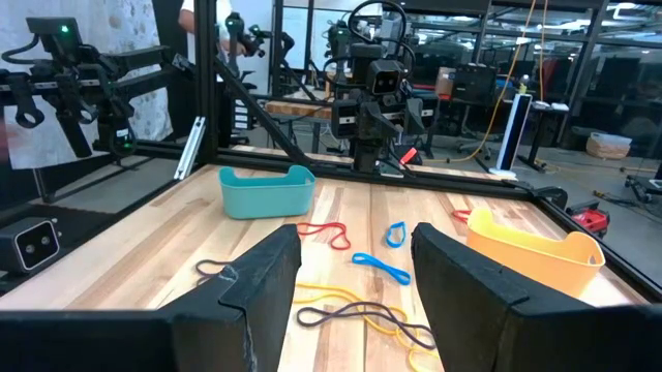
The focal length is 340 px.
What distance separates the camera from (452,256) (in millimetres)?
81

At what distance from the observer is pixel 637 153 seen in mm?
4290

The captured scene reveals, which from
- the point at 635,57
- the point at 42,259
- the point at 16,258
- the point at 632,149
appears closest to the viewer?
the point at 16,258

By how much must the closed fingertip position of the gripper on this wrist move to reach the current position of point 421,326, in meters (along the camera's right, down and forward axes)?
(0.082, 0.126, 0.230)

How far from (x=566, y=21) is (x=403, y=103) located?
4683mm

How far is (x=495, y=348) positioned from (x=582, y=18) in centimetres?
525.4

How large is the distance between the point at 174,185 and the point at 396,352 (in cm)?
50.6

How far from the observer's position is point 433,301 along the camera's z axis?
0.294ft

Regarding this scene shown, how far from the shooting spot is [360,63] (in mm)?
581

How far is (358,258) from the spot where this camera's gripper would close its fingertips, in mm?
359

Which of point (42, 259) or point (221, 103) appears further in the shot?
point (221, 103)

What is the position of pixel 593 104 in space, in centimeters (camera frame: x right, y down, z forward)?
(341.2, -100.9, 430.7)

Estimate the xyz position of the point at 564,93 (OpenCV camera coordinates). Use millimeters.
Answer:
(2950, -1123, 4187)

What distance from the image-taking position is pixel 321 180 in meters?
0.742

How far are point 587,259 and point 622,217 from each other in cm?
348.8

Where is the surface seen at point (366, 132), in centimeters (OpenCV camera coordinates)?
(6.1, -8.3, 55.8)

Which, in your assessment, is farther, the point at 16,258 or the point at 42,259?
the point at 42,259

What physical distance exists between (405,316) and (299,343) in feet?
0.389

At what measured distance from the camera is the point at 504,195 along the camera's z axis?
0.732 m

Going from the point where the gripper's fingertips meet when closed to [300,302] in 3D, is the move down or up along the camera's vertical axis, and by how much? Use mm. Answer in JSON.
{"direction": "down", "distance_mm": 111}

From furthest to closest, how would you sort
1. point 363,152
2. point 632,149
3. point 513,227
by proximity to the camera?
point 632,149 > point 363,152 > point 513,227

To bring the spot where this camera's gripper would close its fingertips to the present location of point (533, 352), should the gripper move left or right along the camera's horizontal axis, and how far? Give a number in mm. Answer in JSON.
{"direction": "right", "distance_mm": 23}

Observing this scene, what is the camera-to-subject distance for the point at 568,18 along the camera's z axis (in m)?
3.947

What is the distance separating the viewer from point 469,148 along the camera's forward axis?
4380 mm

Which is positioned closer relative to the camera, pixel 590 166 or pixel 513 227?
pixel 513 227

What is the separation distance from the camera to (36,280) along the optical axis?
354mm

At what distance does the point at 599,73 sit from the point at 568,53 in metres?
0.538
